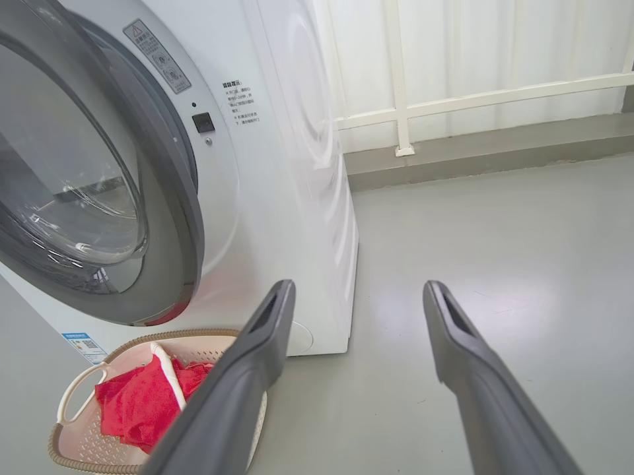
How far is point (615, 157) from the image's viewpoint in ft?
3.264

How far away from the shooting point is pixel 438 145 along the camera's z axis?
1.280 meters

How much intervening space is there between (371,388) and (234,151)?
44.3 cm

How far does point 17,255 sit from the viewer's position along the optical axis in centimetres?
53.5

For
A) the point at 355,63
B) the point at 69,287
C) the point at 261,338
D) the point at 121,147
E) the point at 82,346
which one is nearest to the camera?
the point at 261,338

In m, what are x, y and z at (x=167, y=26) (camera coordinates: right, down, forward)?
(-0.159, -0.225, 0.352)

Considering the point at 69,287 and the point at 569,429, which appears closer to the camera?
the point at 569,429

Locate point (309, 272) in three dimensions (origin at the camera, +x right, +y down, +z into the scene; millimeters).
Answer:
(-12, 54, 509)

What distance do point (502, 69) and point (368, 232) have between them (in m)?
0.817

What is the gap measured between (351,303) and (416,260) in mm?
229

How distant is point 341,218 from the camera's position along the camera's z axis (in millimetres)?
722

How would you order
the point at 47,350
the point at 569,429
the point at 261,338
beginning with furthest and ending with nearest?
the point at 47,350 > the point at 569,429 > the point at 261,338

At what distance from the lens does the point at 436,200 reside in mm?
1060

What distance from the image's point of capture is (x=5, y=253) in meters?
0.536

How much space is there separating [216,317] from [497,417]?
0.592 metres

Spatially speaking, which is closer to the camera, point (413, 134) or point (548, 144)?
point (548, 144)

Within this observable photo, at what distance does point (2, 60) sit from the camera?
0.379 m

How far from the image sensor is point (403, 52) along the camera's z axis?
1153 millimetres

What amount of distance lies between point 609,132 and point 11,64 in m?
1.550

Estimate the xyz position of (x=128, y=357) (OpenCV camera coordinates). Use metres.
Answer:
(-0.342, 0.218, 0.616)

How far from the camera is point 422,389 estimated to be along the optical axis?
53.2 centimetres

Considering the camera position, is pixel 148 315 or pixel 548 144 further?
pixel 548 144

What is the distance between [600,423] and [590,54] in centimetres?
126.0
